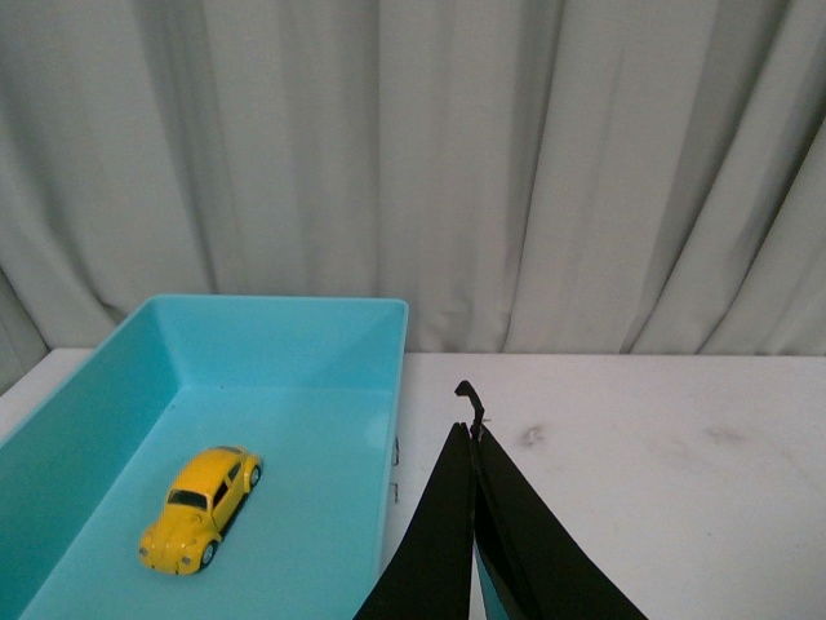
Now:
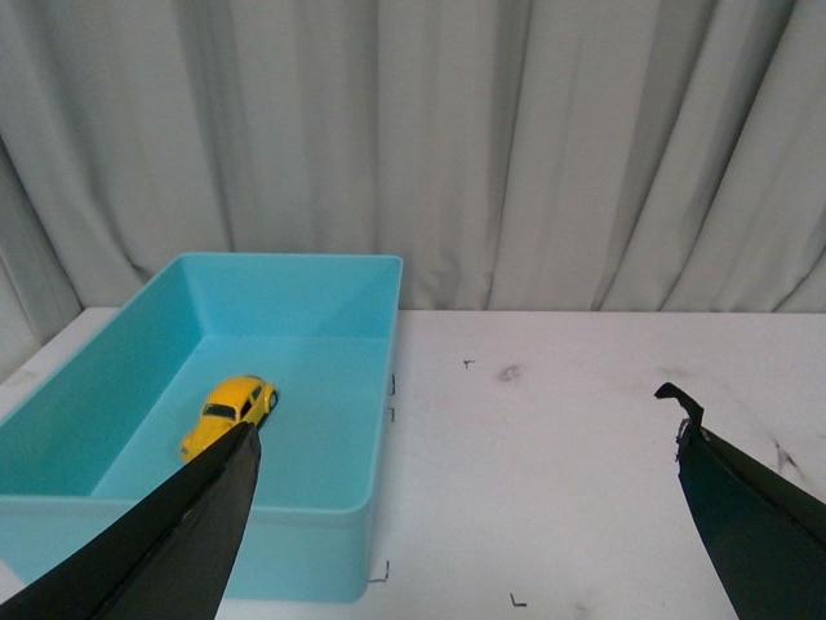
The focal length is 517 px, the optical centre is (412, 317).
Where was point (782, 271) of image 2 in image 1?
out of view
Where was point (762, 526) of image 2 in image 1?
on the gripper
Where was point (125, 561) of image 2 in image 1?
on the gripper
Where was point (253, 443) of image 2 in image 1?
on the gripper
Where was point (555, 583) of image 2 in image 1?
out of view
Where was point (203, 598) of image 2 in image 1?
on the gripper
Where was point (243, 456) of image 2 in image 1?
on the gripper
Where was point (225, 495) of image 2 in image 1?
on the gripper
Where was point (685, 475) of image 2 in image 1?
on the gripper
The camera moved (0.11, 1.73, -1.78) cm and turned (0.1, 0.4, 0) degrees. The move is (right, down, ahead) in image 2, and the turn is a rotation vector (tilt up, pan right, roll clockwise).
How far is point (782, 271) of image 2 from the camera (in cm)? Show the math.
Same point in image 1: out of view, so can't triangulate
Estimated depth ≈ 54.1 cm
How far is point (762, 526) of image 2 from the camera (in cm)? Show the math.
Same point in image 1: it moves with the camera, so can't triangulate
Estimated depth ≈ 7.9 cm
